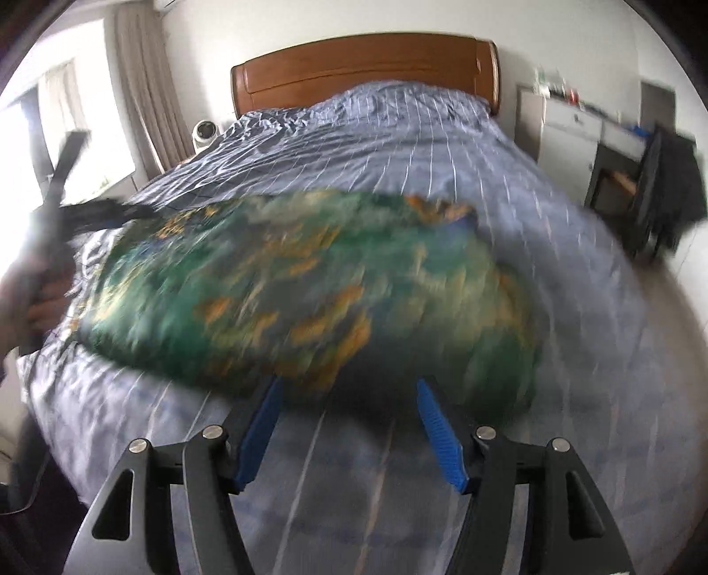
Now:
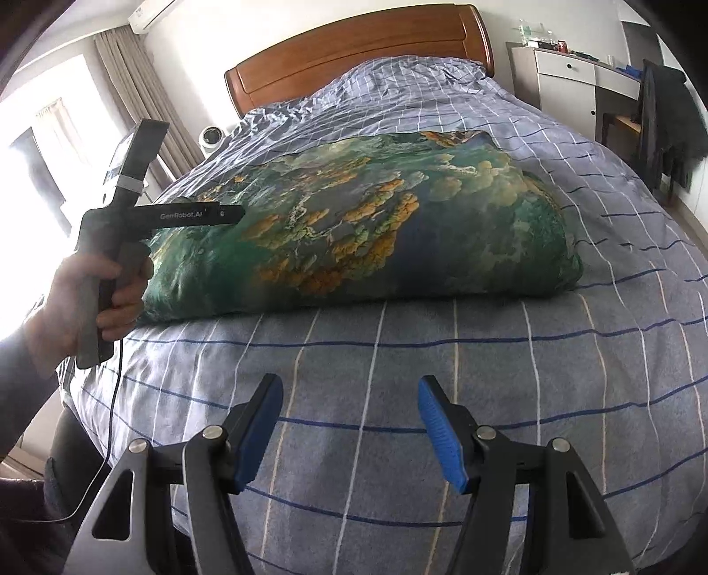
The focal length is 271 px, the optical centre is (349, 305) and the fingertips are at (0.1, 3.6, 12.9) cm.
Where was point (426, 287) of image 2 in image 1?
[372, 400]
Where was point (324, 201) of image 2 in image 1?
[276, 299]
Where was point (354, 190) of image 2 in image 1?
[309, 293]
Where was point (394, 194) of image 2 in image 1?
[347, 314]
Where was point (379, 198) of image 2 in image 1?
[331, 317]
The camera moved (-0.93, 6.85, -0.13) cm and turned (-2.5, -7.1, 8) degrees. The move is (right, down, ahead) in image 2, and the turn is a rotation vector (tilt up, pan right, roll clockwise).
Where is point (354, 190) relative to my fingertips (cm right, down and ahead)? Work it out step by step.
Match in image 1: (309, 293)
Lens distortion: too large to triangulate
Estimated depth ≈ 18.3 cm
Right of the camera ≈ 0.4 cm
Down from the camera ≈ -8.3 cm
Offset = (right, down, depth) - fingertips = (0.4, -8.3, 18.3) - (0.1, 3.6, 12.9) = (0.3, -11.9, 5.4) cm
Would the fingertips close on that exact spot? no
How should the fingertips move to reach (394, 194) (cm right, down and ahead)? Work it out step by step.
Match in image 1: (347, 314)
Lens distortion: too large to triangulate
Estimated depth ≈ 16.7 cm
Right of the camera ≈ 3.0 cm
Down from the camera ≈ -7.3 cm
Offset = (right, down, depth) - fingertips = (3.0, -7.3, 16.7) - (0.1, 3.6, 12.9) = (2.9, -10.9, 3.8) cm
Would the fingertips close on that exact spot? no
